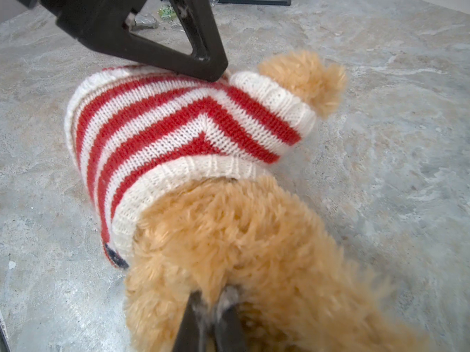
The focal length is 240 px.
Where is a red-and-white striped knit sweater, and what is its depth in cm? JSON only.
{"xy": [159, 129], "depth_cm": 11.4}
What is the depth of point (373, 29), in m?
0.378
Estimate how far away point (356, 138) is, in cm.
27.7
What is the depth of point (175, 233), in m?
0.091
